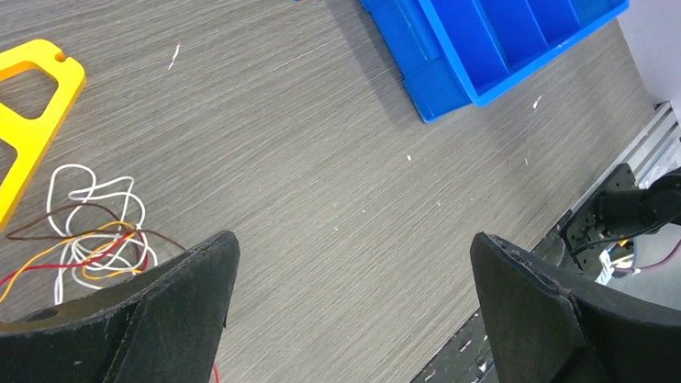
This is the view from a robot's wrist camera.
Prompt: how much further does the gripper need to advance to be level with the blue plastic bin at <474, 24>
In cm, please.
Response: Projected onto the approach axis, the distance from the fingertips to the blue plastic bin at <474, 24> comes to 33.2 centimetres.

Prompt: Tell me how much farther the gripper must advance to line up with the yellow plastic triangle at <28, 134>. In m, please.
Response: Only counting the approach direction, the yellow plastic triangle at <28, 134> is forward of the fingertip plane by 0.116 metres.

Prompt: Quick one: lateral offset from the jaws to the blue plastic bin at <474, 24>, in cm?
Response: The horizontal offset in the image from the tool tip to the blue plastic bin at <474, 24> is 12.1 centimetres to the right.

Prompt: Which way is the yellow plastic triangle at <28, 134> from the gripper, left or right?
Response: From the hand's current position, the yellow plastic triangle at <28, 134> is to the left.

